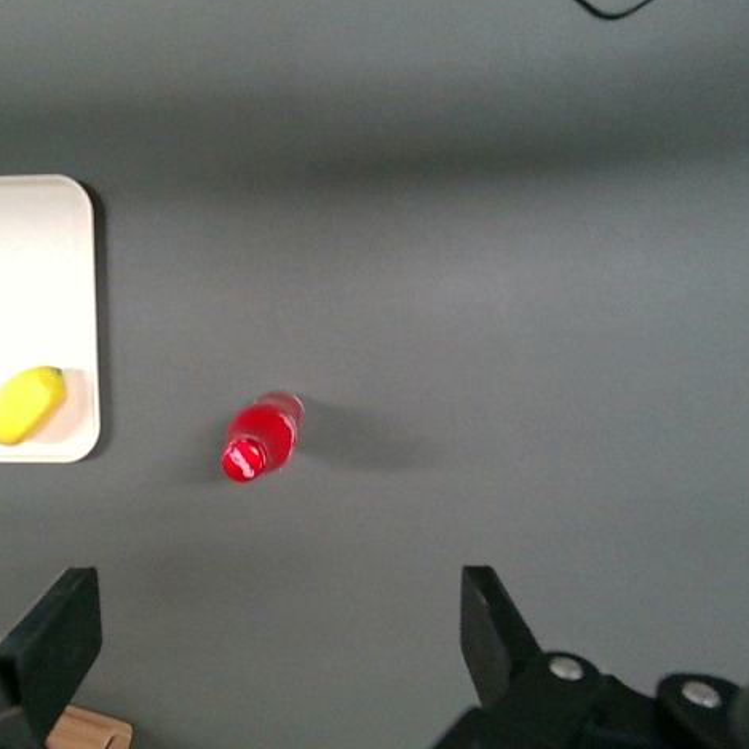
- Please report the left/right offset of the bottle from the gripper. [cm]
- 2.7 centimetres to the left.
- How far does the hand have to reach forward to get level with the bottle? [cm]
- 28.7 centimetres.
